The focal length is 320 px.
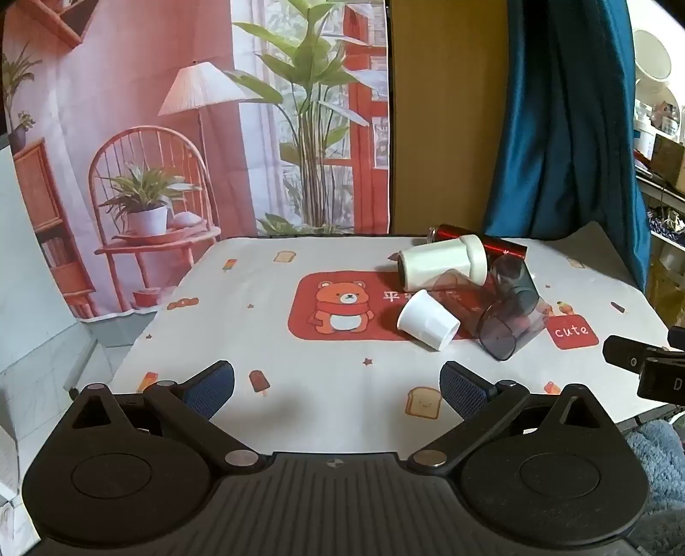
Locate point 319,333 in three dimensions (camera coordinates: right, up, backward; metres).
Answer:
(-0.025, -0.063, -0.445)

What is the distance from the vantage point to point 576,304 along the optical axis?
45.5 centimetres

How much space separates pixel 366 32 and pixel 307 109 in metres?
0.260

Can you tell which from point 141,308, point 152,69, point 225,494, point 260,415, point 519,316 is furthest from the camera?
point 141,308

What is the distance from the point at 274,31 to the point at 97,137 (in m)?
0.555

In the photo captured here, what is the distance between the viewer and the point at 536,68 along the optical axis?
42.4 centimetres

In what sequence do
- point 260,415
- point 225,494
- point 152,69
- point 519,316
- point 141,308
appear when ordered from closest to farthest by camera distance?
point 225,494, point 260,415, point 519,316, point 152,69, point 141,308

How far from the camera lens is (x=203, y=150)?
0.725 metres

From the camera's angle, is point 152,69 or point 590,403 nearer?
point 590,403

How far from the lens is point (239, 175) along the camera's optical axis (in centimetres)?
78.5

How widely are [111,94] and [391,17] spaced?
75.1cm

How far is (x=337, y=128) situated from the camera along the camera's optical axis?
74.2cm

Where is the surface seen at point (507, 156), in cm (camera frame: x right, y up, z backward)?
(35.6, 27.6, -55.6)

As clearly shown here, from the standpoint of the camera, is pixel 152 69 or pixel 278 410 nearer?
pixel 278 410

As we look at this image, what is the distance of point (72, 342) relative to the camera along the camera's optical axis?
1.085 m

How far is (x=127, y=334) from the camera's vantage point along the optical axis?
104.2 cm

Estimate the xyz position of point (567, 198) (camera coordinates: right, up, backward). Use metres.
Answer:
(0.524, 0.206, -0.567)

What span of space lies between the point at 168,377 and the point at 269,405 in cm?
15.3

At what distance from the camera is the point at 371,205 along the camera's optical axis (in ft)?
2.856

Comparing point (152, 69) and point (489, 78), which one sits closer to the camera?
point (489, 78)

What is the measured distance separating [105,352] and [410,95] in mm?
1433

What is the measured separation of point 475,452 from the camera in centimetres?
6.1

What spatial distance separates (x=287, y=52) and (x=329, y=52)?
10.0 cm
